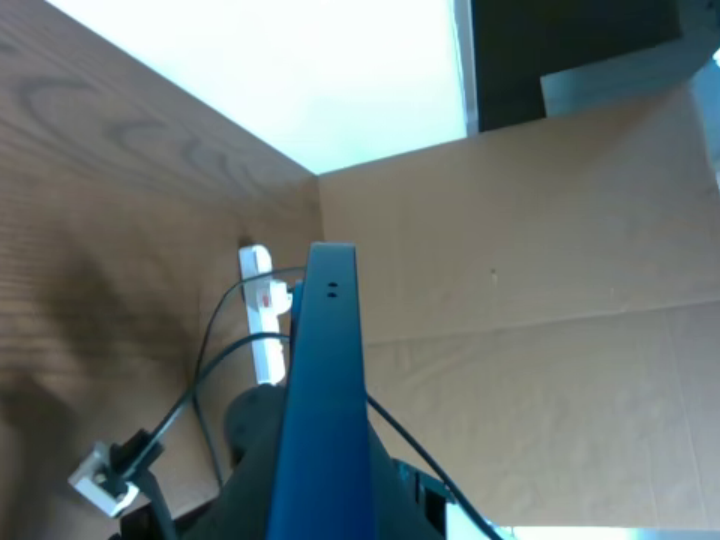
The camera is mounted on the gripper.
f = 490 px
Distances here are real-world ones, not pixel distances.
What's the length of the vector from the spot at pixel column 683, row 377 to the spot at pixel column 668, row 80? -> 570 mm.
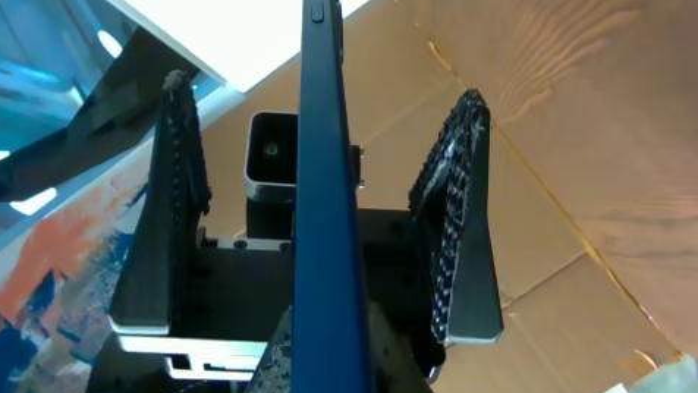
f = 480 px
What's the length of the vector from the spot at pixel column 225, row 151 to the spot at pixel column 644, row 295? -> 745 mm.
